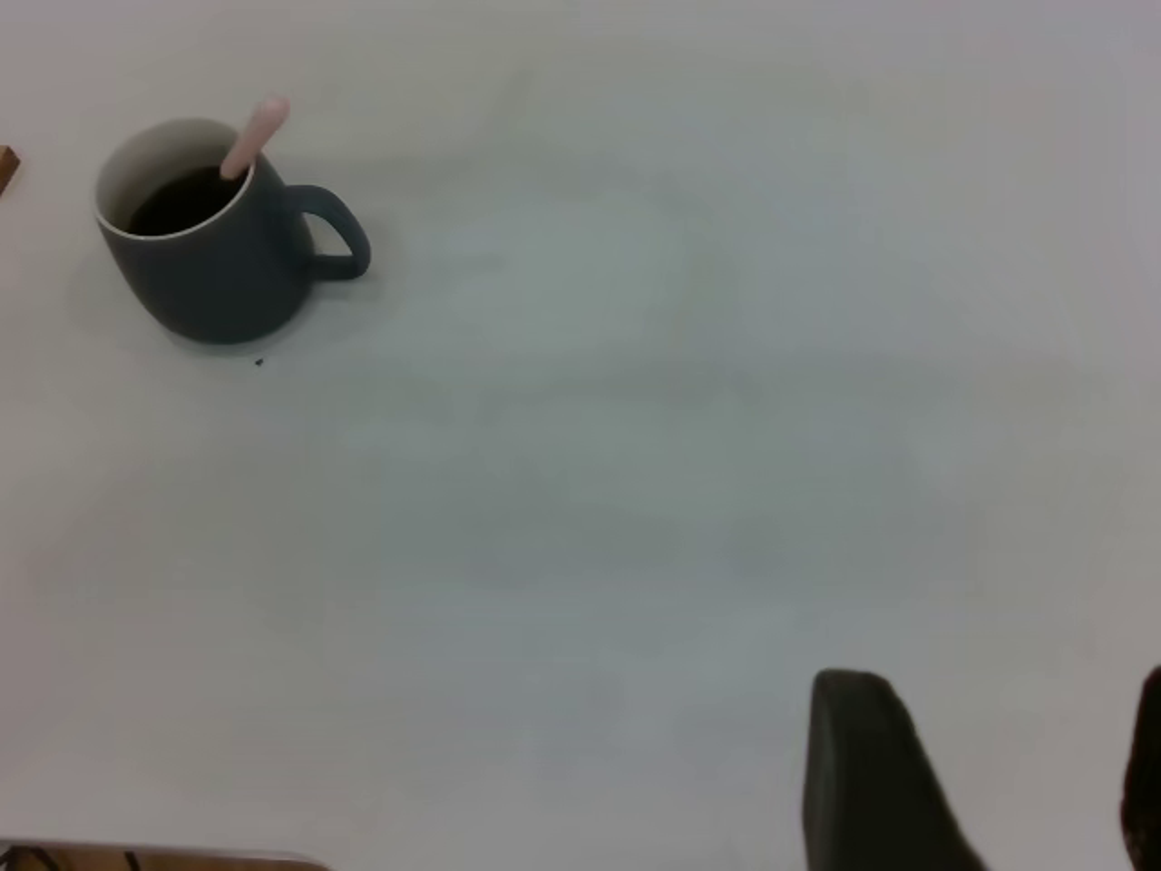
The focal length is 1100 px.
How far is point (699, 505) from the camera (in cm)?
53.2
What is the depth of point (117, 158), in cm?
56.9
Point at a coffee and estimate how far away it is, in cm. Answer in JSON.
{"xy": [200, 195], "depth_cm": 58.5}
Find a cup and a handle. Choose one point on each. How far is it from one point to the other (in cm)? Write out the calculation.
Cup: at (227, 280), depth ≈ 56.2 cm
Handle: at (316, 200), depth ≈ 57.5 cm
Offset across the image ≈ 6.0 cm
Depth offset = 57.5 - 56.2 = 1.3 cm
Distance = √(offset across the image² + depth offset²) = √(6.0² + 1.3²) = 6.1 cm
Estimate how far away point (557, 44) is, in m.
0.702
